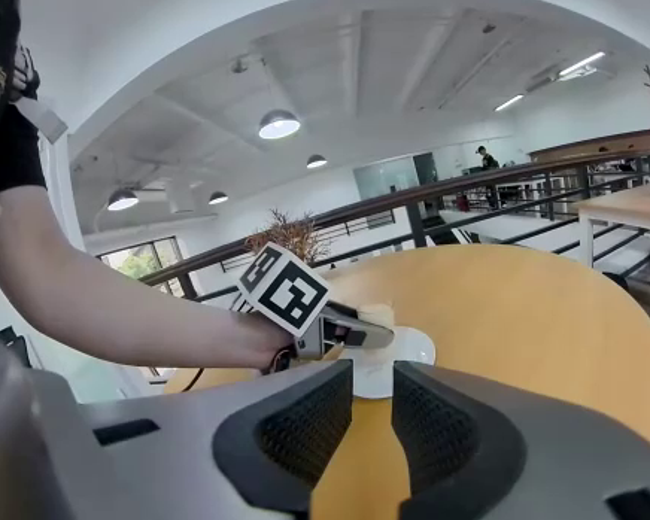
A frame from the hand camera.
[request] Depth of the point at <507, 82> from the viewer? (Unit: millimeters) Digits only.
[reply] 3725
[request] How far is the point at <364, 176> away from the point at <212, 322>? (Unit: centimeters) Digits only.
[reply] 648.5
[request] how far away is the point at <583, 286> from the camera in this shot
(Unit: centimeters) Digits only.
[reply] 24.9
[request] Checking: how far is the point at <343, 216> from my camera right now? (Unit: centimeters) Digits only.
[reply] 106.4
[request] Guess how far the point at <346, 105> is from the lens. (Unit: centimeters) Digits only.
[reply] 509.0
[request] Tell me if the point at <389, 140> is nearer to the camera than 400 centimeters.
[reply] no
